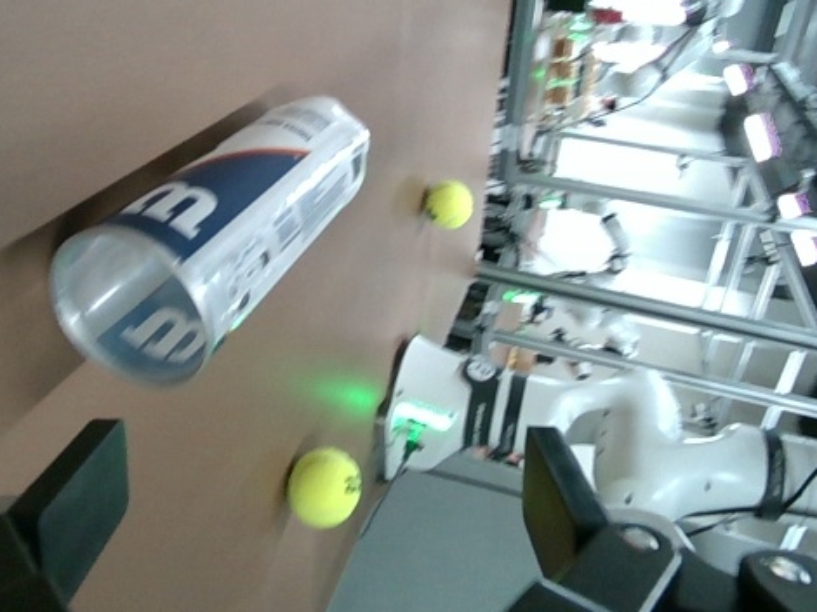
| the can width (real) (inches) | 2.7 |
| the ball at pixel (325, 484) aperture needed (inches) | 2.6 |
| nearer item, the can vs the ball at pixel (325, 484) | can |
